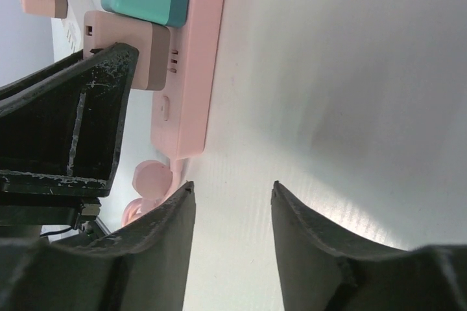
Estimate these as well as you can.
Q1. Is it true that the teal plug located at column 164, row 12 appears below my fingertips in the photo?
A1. No.

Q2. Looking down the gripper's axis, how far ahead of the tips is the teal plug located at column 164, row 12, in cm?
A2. Around 9.3 cm.

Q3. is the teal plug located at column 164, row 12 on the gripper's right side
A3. No.

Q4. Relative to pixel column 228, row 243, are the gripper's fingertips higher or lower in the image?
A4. Higher.

